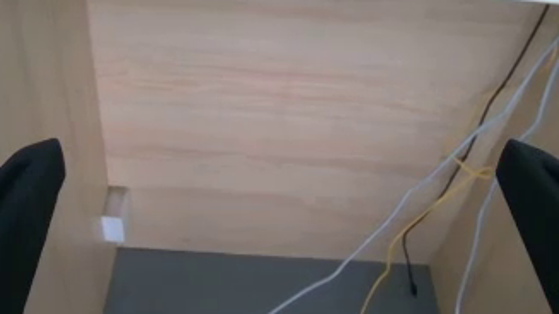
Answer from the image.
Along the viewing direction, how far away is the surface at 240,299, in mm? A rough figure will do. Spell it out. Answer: One thousand two hundred thirty-one millimetres.
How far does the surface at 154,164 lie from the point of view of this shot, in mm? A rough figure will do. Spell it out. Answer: One thousand one hundred ten millimetres.
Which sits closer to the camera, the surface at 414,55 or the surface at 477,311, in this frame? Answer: The surface at 414,55.
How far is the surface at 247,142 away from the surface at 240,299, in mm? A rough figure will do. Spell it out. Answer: Three hundred sixty-five millimetres.
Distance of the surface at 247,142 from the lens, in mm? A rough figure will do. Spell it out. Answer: One thousand eighty-one millimetres.
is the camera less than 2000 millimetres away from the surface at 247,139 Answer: Yep.
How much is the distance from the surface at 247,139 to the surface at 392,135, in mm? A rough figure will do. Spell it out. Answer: Two hundred sixty-seven millimetres.
